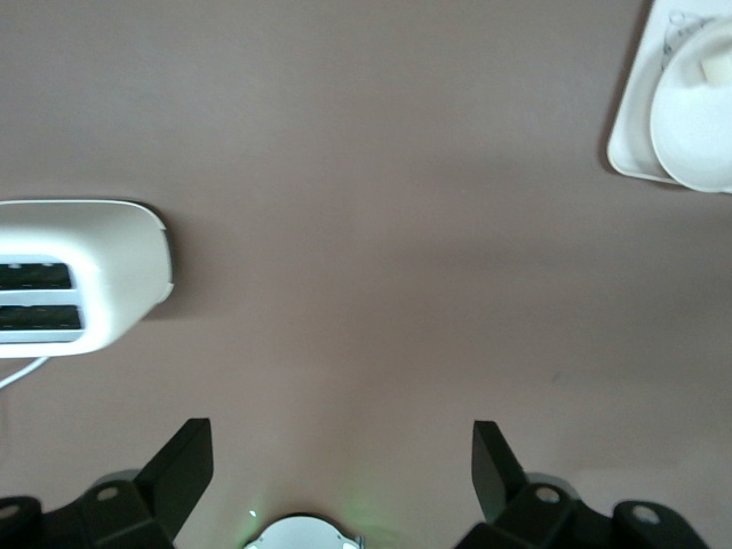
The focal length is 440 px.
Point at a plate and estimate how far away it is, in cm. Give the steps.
Location: (690, 109)
Endpoints: (691, 38), (691, 188)
Size in the image = 188 - 38 = 150 px
Physical size ≈ 17.4 cm
Depth = focal length * physical size / size in the image = 440 * 17.4 / 150 = 51.0 cm
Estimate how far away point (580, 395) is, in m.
0.67
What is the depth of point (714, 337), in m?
0.65
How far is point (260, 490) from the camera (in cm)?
68.8
